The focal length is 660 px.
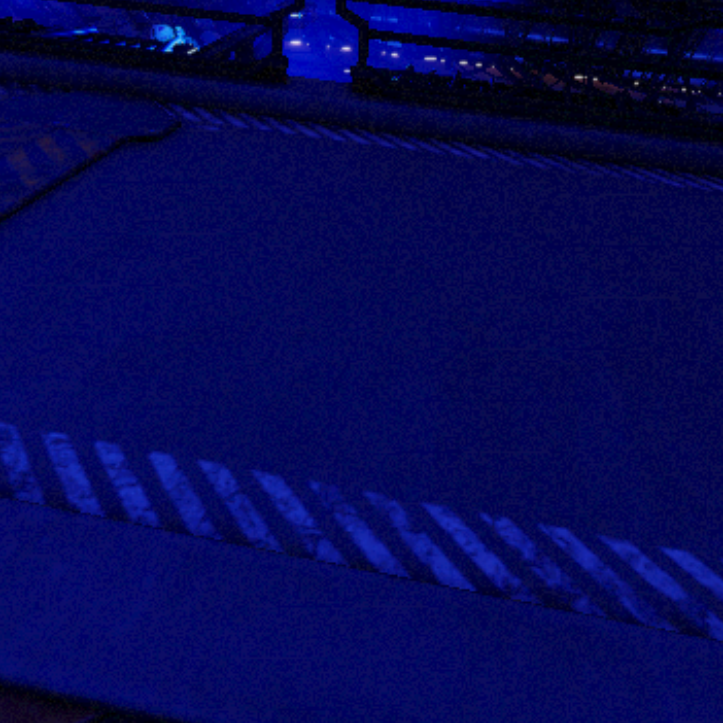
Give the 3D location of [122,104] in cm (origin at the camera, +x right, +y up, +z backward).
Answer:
(-144, 155, -414)

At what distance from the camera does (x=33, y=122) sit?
3761mm

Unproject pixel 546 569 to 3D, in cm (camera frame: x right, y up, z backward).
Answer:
(44, -49, -152)

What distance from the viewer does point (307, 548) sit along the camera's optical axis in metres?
1.54

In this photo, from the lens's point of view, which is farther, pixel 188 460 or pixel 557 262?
pixel 557 262

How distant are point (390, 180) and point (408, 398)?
1.81 meters

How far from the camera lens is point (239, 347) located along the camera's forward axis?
219 cm

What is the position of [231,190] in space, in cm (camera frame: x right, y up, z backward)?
(-62, 81, -325)

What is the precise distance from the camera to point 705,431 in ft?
6.46

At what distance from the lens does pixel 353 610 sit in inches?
49.0

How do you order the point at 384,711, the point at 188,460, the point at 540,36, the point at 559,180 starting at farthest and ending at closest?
the point at 540,36
the point at 559,180
the point at 188,460
the point at 384,711

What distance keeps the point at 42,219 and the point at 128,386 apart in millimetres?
1281

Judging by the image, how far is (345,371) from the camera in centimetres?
211

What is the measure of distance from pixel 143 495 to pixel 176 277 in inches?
44.0

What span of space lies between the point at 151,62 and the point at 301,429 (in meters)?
3.51

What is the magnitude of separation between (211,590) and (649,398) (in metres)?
1.51

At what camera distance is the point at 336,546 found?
1.55 metres

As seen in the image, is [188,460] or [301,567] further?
[188,460]

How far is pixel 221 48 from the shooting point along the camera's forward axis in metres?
5.13

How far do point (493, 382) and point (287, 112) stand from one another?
2799mm

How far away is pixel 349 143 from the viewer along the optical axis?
12.9 feet

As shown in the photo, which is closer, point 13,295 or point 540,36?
point 13,295

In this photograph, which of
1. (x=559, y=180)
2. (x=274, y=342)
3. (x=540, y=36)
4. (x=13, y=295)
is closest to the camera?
(x=274, y=342)
